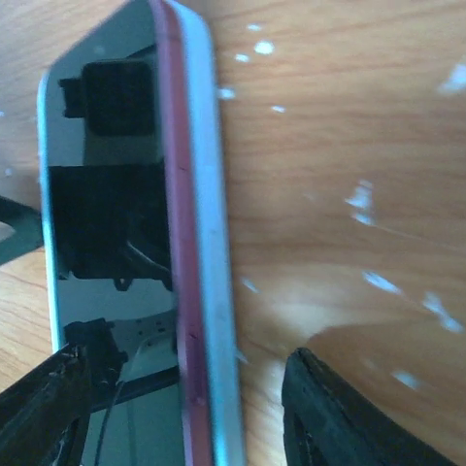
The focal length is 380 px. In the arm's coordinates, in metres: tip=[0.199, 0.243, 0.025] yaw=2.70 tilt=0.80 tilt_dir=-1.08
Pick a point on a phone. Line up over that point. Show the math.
Phone: pixel (134, 230)
Spot straight below the gripper: (198, 357)
Error right in the picture ~ -0.022 m
Error up in the picture ~ 0.033 m
Picture right, in the arm's axes = (cos(yaw), sin(yaw)) = (cos(2.70), sin(2.70)) = (-0.904, 0.427)
Picture up, in the arm's axes = (-sin(yaw), cos(yaw)) = (-0.427, -0.904)
Move = error right * picture right + error up * picture up = -0.022 * (-0.904, 0.427) + 0.033 * (-0.427, -0.904) = (0.006, -0.039) m
New position = tip + move = (0.199, 0.243) + (0.006, -0.039) = (0.205, 0.204) m
Distance to move = sqrt(0.006**2 + (-0.039)**2) = 0.039 m
Already lined up (within 0.02 m)? 0.039 >= 0.02, so no
